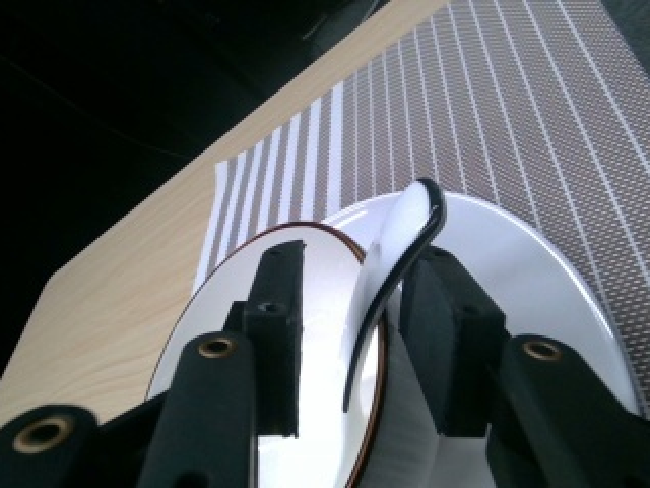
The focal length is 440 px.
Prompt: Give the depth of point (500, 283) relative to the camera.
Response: approximately 0.159 meters

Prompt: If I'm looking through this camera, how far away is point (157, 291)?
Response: approximately 0.390 meters

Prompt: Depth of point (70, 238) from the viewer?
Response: approximately 1.365 meters

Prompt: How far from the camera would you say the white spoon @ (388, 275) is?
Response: approximately 0.083 meters

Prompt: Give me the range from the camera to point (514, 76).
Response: approximately 0.221 meters

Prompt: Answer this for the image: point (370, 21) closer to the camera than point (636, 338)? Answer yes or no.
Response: no

